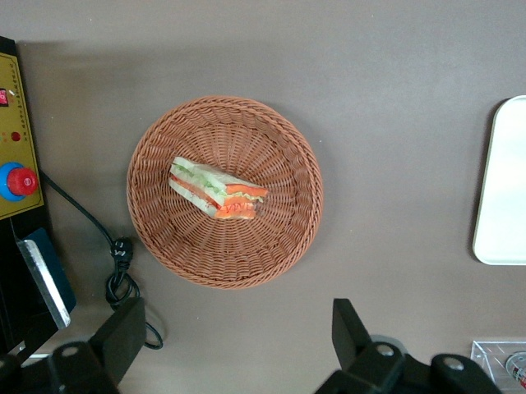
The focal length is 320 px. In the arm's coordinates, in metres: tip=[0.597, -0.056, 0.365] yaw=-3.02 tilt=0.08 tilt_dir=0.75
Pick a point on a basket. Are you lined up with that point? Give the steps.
Basket: at (226, 252)
Spot straight below the gripper: (271, 187)
Gap right in the picture ~ -0.077 m
Gap up in the picture ~ -0.111 m
Picture right, in the arm's axes = (cos(yaw), sin(yaw)) = (cos(-3.02), sin(-3.02)) = (-0.993, -0.121)
Picture up, in the arm's axes = (-sin(yaw), cos(yaw)) = (0.121, -0.993)
Move = gap right * picture right + gap up * picture up = -0.077 * (-0.993, -0.121) + (-0.111) * (0.121, -0.993) = (0.063, 0.120) m
Goal = tip + move = (0.597, -0.056) + (0.063, 0.120) = (0.660, 0.064) m
Distance to move = sqrt(0.063**2 + 0.120**2) = 0.136 m
Lined up (within 0.02 m)? 0.136 >= 0.02, so no
